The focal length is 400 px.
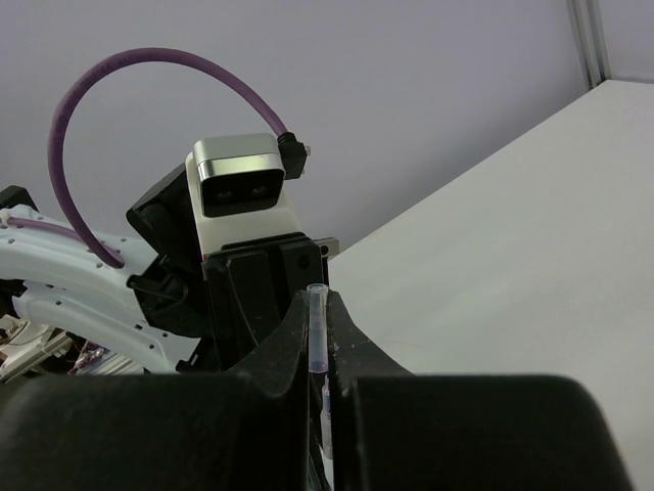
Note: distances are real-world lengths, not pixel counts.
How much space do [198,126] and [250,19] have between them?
0.181m

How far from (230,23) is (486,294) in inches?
20.91

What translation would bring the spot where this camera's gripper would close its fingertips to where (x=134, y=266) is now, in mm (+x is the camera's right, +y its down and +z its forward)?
(-163, -3, 196)

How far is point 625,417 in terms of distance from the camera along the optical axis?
321 millimetres

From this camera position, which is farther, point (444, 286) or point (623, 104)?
point (623, 104)

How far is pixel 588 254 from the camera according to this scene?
453mm

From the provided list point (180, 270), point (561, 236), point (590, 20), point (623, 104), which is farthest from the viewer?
point (590, 20)

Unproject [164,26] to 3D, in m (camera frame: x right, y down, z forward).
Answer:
(-0.236, -0.322, 0.580)

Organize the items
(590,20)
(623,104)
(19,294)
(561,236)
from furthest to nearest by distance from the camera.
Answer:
(590,20)
(623,104)
(561,236)
(19,294)

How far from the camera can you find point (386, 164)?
2.445ft

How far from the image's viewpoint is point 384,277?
61.6cm

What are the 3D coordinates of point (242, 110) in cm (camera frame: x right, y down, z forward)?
(-13.4, -22.1, 65.1)

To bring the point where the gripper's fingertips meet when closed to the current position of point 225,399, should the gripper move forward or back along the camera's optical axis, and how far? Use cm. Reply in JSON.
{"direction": "back", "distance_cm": 11.5}

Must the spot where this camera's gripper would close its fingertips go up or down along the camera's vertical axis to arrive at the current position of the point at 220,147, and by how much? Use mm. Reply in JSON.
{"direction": "up", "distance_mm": 68}

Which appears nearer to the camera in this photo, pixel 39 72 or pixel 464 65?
pixel 39 72

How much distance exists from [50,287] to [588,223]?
62.1cm

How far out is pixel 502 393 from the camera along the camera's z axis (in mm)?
34

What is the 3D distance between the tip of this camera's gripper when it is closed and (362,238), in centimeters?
66.1

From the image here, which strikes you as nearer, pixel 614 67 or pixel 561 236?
pixel 561 236

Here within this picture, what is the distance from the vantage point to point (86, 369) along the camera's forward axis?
3.137ft

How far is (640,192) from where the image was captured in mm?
476

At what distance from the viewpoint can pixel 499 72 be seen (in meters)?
0.710

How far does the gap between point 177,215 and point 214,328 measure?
0.094 meters

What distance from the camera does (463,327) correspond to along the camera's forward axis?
47.1 centimetres

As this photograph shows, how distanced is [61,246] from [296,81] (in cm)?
44.0

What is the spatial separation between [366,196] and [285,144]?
0.567 metres

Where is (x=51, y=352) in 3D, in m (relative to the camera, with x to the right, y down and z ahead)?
(-0.820, 0.317, 1.185)
